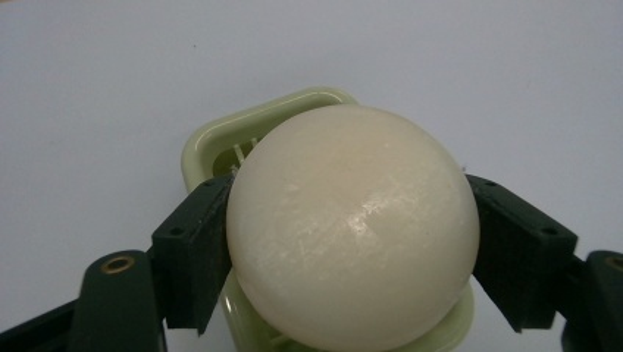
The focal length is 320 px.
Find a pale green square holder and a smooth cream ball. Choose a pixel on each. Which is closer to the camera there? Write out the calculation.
Pale green square holder: pixel (224, 141), depth ~ 14.4 cm
Smooth cream ball: pixel (353, 216), depth ~ 6.4 cm
Comparison: 6.4 < 14.4
Closer to the camera: smooth cream ball
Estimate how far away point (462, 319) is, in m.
0.109
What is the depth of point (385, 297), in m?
0.061
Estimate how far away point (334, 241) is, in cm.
6.2
